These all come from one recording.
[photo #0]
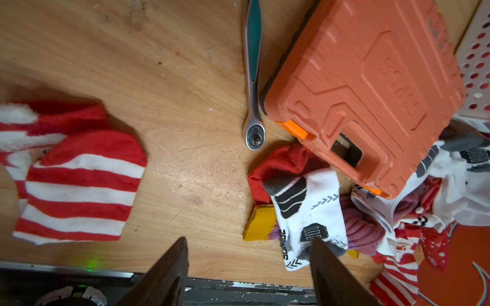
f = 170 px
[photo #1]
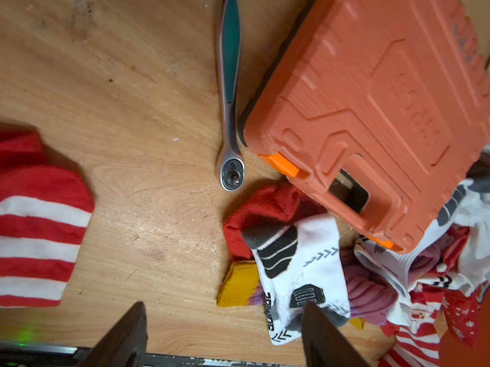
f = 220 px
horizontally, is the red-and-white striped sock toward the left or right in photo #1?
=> left
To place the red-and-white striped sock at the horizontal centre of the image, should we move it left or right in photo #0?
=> right
